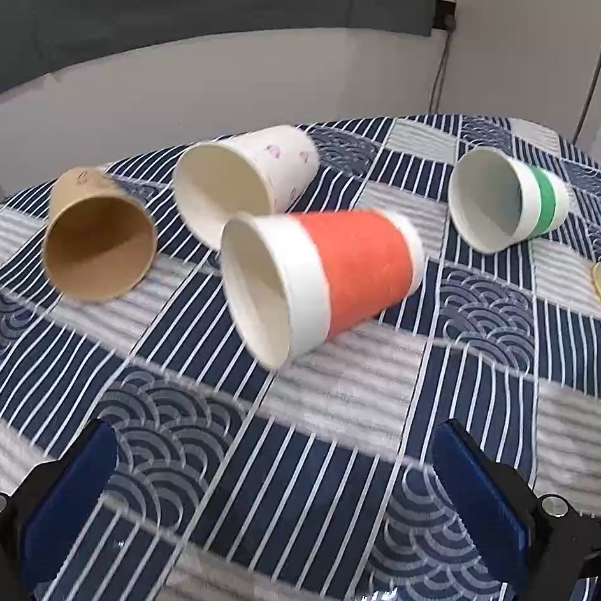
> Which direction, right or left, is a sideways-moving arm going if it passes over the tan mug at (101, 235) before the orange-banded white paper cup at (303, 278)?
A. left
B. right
B. right
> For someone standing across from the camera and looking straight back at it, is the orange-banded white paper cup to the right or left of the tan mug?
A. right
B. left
B. left
